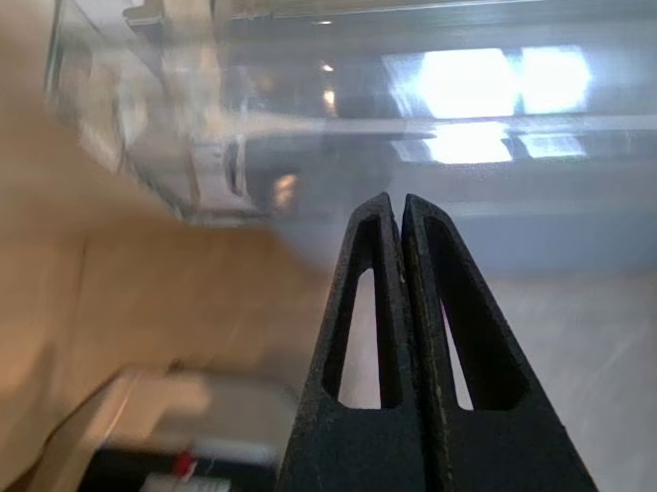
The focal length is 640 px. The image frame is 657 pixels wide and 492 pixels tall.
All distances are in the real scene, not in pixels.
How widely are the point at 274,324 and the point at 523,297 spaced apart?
1.492 ft

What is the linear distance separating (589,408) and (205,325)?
2.284 feet

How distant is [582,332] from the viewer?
1.108m

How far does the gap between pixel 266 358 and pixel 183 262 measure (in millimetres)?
255

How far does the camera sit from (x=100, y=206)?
1.043 m

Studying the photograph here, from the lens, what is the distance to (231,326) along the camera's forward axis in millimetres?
1217

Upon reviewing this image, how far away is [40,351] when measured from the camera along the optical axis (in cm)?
126.7

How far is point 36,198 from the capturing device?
3.254ft

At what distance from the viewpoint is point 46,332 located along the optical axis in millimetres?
1278

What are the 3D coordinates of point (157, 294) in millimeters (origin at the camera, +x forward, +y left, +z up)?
(1260, 332, -92)

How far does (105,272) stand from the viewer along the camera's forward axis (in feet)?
4.241

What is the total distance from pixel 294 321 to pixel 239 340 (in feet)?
0.352

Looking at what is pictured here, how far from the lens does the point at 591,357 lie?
1.093m

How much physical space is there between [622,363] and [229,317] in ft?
2.304

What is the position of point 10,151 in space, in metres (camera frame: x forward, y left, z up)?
(0.829, 0.407, 0.122)

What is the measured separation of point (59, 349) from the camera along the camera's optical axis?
126.2cm

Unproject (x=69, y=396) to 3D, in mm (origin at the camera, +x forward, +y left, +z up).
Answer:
(1226, 487, -281)
